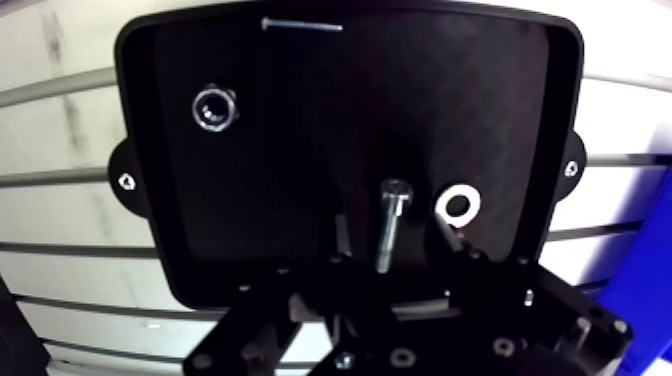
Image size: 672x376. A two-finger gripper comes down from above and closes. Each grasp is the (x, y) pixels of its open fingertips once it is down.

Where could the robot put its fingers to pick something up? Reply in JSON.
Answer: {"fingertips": [[181, 75], [256, 134]]}

